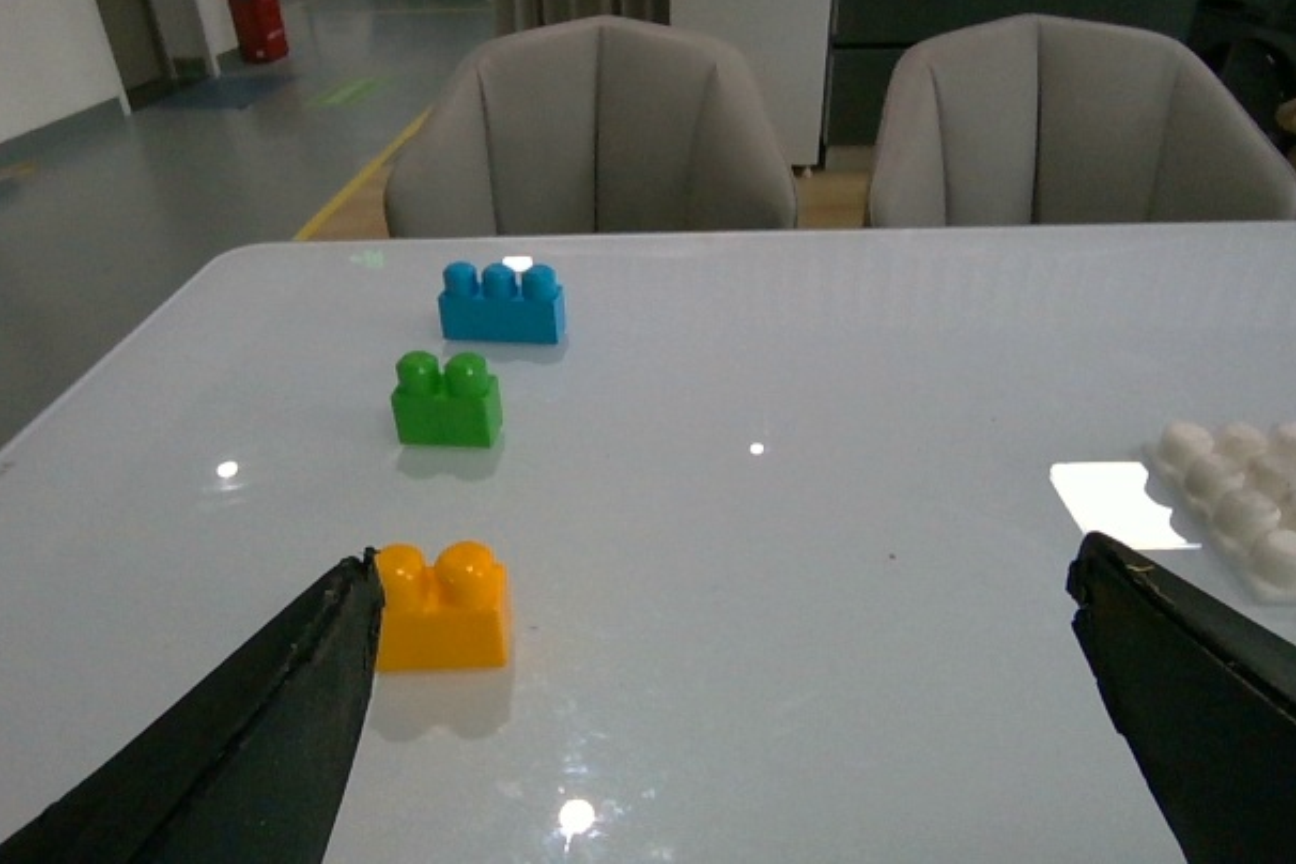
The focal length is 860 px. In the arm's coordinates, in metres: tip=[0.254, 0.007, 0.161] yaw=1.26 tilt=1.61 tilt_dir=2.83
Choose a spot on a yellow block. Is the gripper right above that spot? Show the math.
Yellow block: pixel (443, 606)
Spot straight below the gripper: below the picture
Error right in the picture ~ -0.086 m
Error up in the picture ~ 0.210 m
Picture right, in the arm's axes = (cos(yaw), sin(yaw)) = (cos(1.26), sin(1.26)) = (0.306, 0.952)
Picture up, in the arm's axes = (-sin(yaw), cos(yaw)) = (-0.952, 0.306)
Move = error right * picture right + error up * picture up = -0.086 * (0.306, 0.952) + 0.210 * (-0.952, 0.306) = (-0.226, -0.018) m
Target = tip + move = (0.254, 0.007) + (-0.226, -0.018) = (0.028, -0.011) m
Length of the move = sqrt((-0.226)**2 + (-0.018)**2) = 0.227 m
Lined up (within 0.02 m)? 0.227 >= 0.02, so no
